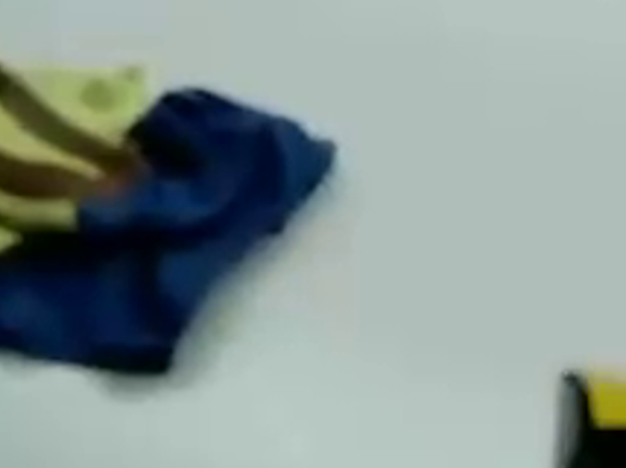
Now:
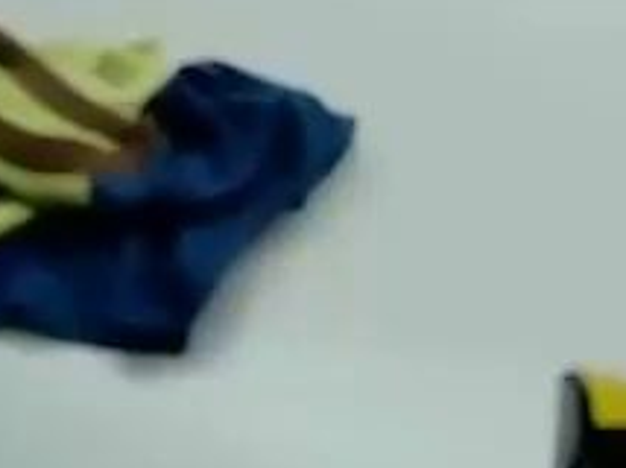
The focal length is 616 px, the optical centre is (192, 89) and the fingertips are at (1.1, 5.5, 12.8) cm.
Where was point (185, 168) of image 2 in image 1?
[168, 193]
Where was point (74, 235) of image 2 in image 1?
[61, 259]
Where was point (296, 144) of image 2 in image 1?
[277, 169]
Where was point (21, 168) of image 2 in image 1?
[9, 193]
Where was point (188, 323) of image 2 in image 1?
[173, 343]
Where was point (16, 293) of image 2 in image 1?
[5, 316]
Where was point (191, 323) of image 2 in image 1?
[175, 343]
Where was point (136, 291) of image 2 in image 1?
[121, 312]
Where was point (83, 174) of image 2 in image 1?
[69, 199]
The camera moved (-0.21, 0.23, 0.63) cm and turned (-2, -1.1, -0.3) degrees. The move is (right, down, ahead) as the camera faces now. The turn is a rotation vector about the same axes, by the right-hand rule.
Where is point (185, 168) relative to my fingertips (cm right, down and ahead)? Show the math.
Same point in image 1: (168, 193)
Lens distortion: small
With the camera's turn undone = (168, 193) rotated by (2, 1.1, 0.3) degrees = (179, 171)
Shift in x = 179 − 185 = -6 px, too small to triangulate
Depth by eye ≈ 24.3 cm
Right of the camera = (x − centre x) × depth ÷ focal length = (185 − 192) × 24.3 ÷ 616 = -0.3 cm
Down from the camera = (y − centre y) × depth ÷ focal length = (168 − 89) × 24.3 ÷ 616 = 3.1 cm
From the fingertips = (right, down, depth) − fingertips = (-0.3, 3.1, 24.3) − (1.1, 5.5, 12.8) = (-1.4, -2.4, 11.5) cm
Between the fingers? no
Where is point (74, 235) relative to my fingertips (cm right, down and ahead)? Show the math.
Same point in image 1: (61, 259)
Lens distortion: small
With the camera's turn undone = (61, 259) rotated by (2, 1.1, 0.3) degrees = (74, 235)
Shift in x = 74 − 74 = 0 px, too small to triangulate
Depth by eye ≈ 24.8 cm
Right of the camera ≈ -4.9 cm
Down from the camera ≈ 6.1 cm
From the fingertips = (right, down, depth) − fingertips = (-4.9, 6.1, 24.8) − (1.1, 5.5, 12.8) = (-6.0, 0.6, 12.0) cm
Between the fingers? no
